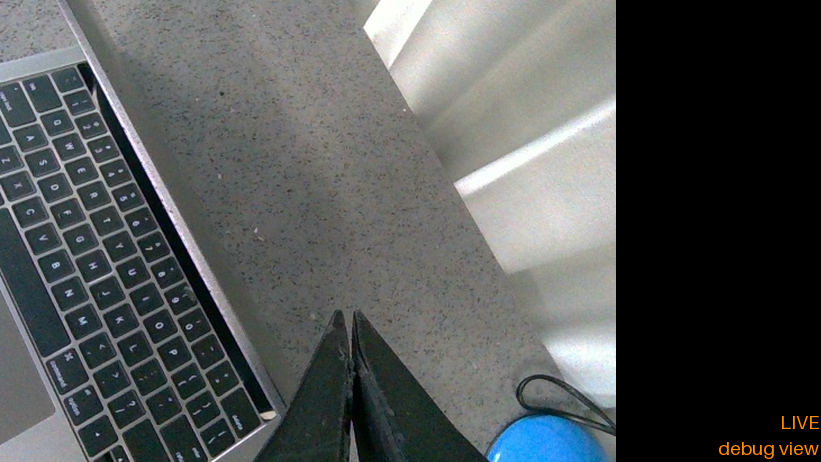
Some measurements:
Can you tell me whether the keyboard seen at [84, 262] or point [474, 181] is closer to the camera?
The keyboard seen at [84, 262].
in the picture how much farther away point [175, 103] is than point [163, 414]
7.1 cm.
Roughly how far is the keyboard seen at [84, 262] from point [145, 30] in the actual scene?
19.1 cm.
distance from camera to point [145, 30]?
34.3 cm.
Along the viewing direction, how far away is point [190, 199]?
31.3 cm.
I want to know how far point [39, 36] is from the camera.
31.4 cm.
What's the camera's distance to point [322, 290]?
33.0 cm.
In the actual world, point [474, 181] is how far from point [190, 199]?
23.9 cm.
